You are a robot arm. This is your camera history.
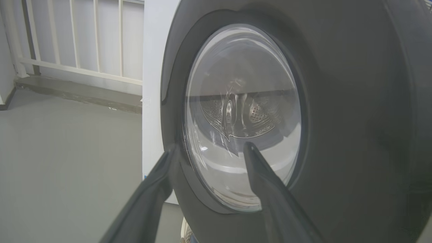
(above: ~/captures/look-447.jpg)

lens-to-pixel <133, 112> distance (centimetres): 136
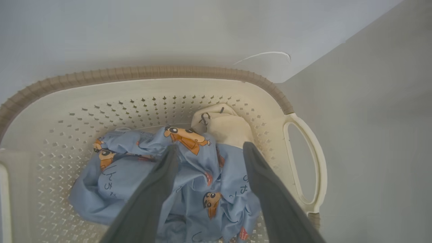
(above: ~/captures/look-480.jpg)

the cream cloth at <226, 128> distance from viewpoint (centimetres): 23
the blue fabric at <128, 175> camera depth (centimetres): 19
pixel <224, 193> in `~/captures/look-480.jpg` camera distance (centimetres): 20
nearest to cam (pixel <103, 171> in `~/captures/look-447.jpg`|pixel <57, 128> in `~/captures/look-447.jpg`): pixel <103, 171> in `~/captures/look-447.jpg`
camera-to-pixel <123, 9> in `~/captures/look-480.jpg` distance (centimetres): 11
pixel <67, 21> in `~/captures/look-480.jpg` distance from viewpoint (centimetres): 11
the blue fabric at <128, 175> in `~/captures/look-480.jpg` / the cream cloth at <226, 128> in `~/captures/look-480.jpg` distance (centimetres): 13
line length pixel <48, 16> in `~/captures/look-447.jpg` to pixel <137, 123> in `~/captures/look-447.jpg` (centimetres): 111
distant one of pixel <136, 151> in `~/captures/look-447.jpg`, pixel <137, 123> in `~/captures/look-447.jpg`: pixel <137, 123> in `~/captures/look-447.jpg`
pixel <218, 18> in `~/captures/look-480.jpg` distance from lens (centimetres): 14
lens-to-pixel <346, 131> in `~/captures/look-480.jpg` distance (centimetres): 42
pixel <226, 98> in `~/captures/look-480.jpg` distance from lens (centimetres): 23
